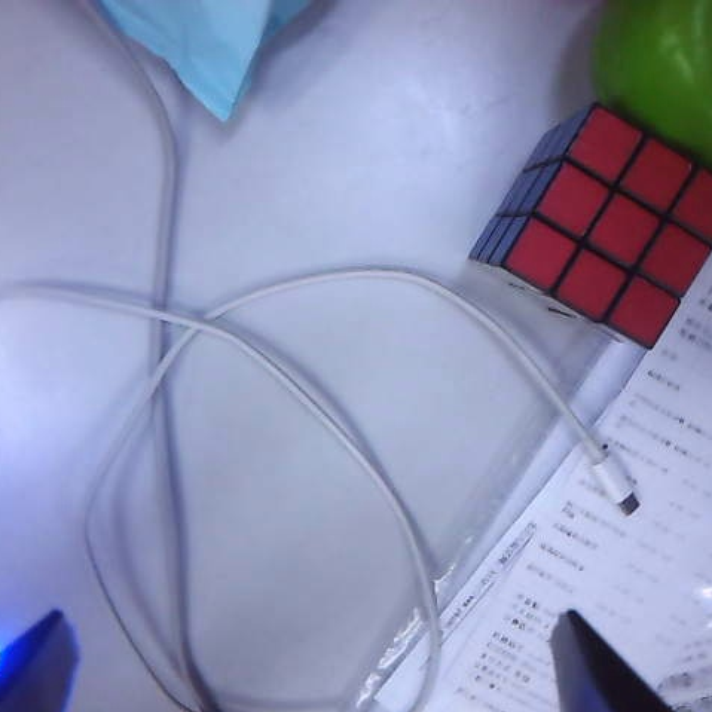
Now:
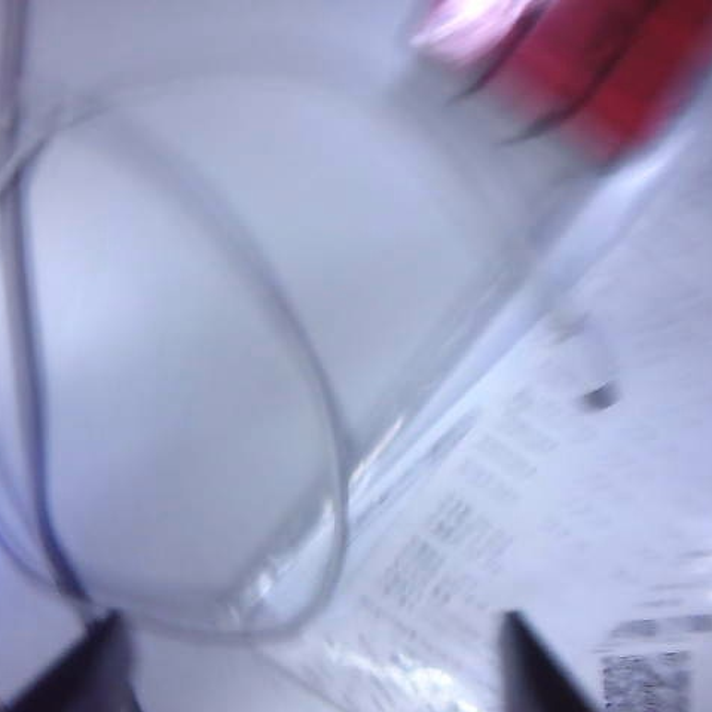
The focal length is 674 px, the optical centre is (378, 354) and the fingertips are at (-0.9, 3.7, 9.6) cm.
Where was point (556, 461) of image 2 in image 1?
[598, 559]
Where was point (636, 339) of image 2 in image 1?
[645, 460]
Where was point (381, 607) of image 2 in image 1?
[474, 693]
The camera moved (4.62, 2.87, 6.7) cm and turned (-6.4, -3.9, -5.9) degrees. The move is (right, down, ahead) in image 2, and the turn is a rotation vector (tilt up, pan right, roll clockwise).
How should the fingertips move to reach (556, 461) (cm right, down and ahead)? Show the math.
In image 1: (598, 559)
Lens distortion: small
Corrected for the turn = (598, 559) rotated by (6.4, 3.9, 5.9) degrees = (624, 507)
Parallax in x = 624 - 556 = 68 px
Pixels from centre = 624 - 378 = 246 px
Depth = (focal length · move right - pixels from centre · move ahead) / parallax = (674 · 4.62 - 246 · 6.7) / 68 = (3113.88 - 1648.2) / 68 = 1465.68 / 68 = 21.6 cm
Right of the camera = (x - centre x) · depth / focal length = (556 - 378) · 21.6 / 674 = 5.7 cm
Down from the camera = (y - centre y) · depth / focal length = (461 - 354) · 21.6 / 674 = 3.4 cm
Offset = (right, down, depth) - fingertips = (5.7, 3.4, 21.6) - (-0.9, 3.7, 9.6) = (6.6, -0.3, 12.0) cm
Between the fingers? no
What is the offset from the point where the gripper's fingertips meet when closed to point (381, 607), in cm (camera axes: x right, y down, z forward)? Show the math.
In image 1: (474, 693)
Lens distortion: small
Corrected for the turn = (474, 693) rotated by (6.4, 3.9, 5.9) degrees = (485, 616)
Parallax in x = 485 - 381 = 104 px
Pixels from centre = 485 - 378 = 107 px
Depth = (focal length · move right - pixels from centre · move ahead) / parallax = (674 · 4.62 - 107 · 6.7) / 104 = (3113.88 - 716.9) / 104 = 2396.98 / 104 = 23.0 cm
Right of the camera = (x - centre x) · depth / focal length = (381 - 378) · 23.0 / 674 = 0.1 cm
Down from the camera = (y - centre y) · depth / focal length = (607 - 354) · 23.0 / 674 = 8.6 cm
Offset = (right, down, depth) - fingertips = (0.1, 8.6, 23.0) - (-0.9, 3.7, 9.6) = (1.0, 4.9, 13.4) cm
Between the fingers? no
